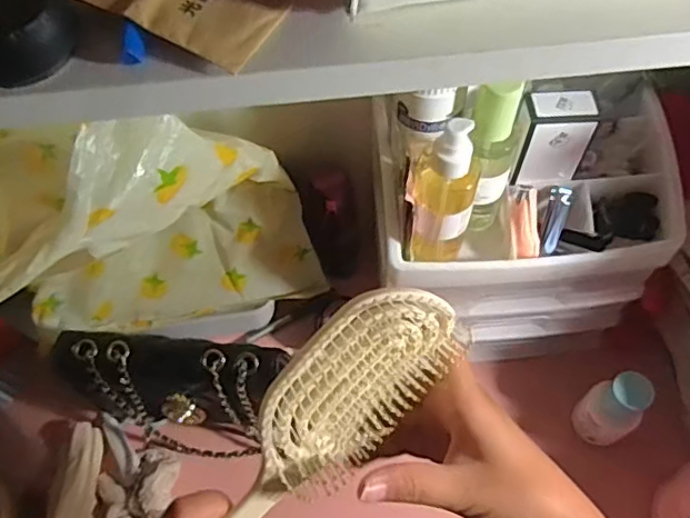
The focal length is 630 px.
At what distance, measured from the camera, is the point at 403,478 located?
29.5 cm

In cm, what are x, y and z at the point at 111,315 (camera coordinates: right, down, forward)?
(-23.7, 5.7, 63.6)

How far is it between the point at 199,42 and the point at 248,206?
13.53 inches

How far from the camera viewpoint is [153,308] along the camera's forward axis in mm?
639

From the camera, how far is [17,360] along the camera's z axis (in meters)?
0.765

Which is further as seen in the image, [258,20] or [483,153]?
[483,153]

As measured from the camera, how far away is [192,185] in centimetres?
39.4

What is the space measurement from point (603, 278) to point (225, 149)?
0.332 m

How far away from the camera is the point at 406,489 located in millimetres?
294

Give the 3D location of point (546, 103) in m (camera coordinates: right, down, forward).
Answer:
(0.144, -0.111, 0.447)

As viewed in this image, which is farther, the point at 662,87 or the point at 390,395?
the point at 662,87

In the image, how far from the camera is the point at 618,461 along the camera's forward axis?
63.2cm

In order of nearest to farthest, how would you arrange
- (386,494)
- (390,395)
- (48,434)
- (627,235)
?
(386,494) → (390,395) → (627,235) → (48,434)

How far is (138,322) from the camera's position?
644 millimetres

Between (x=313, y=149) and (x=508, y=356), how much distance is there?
307 mm

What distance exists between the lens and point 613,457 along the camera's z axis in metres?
0.634

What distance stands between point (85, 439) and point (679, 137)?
0.620m

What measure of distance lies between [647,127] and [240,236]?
1.208 feet

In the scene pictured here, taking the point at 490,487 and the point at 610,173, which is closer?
the point at 490,487

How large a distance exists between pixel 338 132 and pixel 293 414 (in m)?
0.332

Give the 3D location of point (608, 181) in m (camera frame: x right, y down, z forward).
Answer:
(0.211, -0.062, 0.502)

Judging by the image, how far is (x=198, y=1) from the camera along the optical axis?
247 mm

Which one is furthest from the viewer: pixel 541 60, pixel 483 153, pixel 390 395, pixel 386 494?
pixel 483 153
